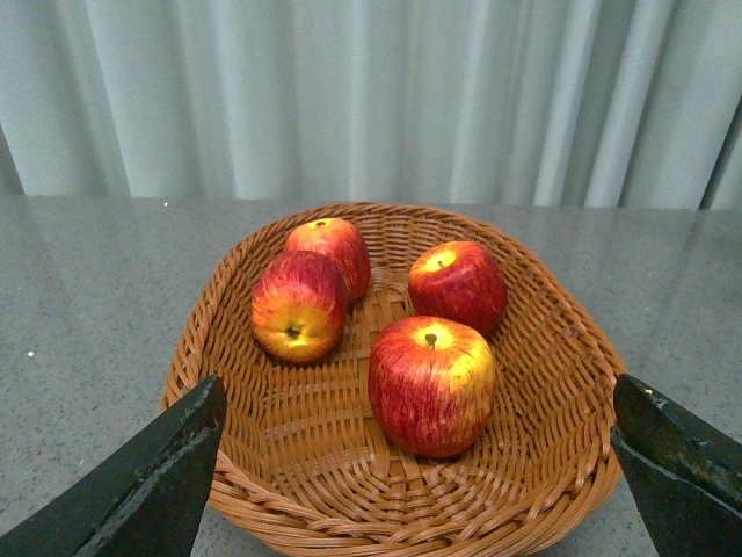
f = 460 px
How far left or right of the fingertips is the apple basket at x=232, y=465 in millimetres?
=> left by 63 mm
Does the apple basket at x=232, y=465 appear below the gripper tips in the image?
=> yes
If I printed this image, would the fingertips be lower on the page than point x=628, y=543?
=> no
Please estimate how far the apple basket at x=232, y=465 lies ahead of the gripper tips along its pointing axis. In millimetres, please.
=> 44 mm
